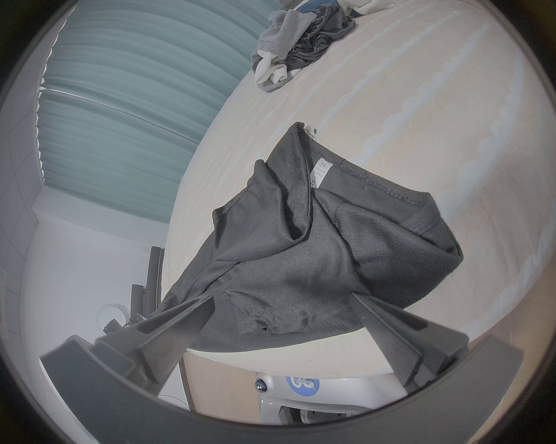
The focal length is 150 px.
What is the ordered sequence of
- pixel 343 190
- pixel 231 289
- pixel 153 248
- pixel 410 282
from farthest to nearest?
pixel 153 248 > pixel 231 289 > pixel 343 190 > pixel 410 282

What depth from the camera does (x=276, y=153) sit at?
17.8cm

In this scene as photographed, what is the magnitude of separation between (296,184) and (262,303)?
12.5 cm

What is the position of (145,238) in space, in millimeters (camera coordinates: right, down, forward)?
(-2078, 258, 1892)

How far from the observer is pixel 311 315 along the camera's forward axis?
10.2 centimetres

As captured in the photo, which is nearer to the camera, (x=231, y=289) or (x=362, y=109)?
(x=362, y=109)

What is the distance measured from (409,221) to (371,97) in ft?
0.448

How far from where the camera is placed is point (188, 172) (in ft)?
3.450

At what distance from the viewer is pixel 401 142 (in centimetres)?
8.9

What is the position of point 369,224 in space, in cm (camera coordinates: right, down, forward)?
(6.3, 0.1, 9.2)

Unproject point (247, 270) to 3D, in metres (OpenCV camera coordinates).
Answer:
(-0.036, 0.057, 0.172)

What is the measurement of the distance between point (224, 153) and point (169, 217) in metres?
2.462

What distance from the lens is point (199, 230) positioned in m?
0.381

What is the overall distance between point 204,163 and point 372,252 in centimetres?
71.7

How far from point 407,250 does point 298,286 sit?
0.273 ft

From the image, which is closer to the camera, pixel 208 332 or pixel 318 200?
pixel 318 200

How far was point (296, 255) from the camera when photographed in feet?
0.418

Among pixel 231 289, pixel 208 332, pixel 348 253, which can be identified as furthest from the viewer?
pixel 208 332

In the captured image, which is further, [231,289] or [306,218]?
[231,289]

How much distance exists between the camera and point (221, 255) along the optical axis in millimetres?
202

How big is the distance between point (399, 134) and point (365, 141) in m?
0.031

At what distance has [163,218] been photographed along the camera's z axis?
218.1 cm

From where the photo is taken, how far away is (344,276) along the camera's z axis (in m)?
0.091
